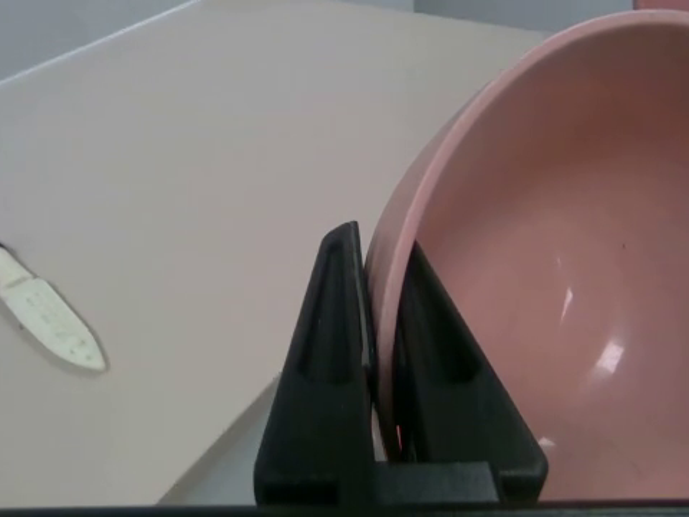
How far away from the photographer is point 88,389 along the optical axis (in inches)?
9.82

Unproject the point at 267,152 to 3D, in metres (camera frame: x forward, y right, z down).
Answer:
(0.434, -0.072, -0.098)

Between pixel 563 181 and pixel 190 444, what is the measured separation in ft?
0.65

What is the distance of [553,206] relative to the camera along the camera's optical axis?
0.515 feet

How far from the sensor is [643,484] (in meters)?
0.14

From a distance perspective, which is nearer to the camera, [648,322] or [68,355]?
[648,322]

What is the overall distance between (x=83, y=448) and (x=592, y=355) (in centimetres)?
23.0

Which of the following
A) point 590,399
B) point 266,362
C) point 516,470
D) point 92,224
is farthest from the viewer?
point 92,224

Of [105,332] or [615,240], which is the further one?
[105,332]

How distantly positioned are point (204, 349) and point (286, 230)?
0.11 metres

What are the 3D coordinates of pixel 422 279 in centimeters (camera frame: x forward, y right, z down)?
(9.1, 1.5, 0.4)

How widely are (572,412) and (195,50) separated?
2.213 ft

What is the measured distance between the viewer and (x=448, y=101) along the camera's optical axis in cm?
48.6

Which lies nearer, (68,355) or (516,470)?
(516,470)

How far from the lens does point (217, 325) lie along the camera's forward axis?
27.8 centimetres

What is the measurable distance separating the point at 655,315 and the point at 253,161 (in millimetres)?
342

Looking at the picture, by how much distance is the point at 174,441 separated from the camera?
223 millimetres

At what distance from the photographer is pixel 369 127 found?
45.6cm

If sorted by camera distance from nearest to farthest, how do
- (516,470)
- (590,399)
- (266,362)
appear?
(516,470) → (590,399) → (266,362)

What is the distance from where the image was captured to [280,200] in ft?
1.22

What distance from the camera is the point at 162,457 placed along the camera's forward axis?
0.714 feet

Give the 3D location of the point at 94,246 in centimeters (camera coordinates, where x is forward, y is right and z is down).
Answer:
(34.5, -18.9, -0.9)

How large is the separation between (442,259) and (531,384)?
5.6 centimetres
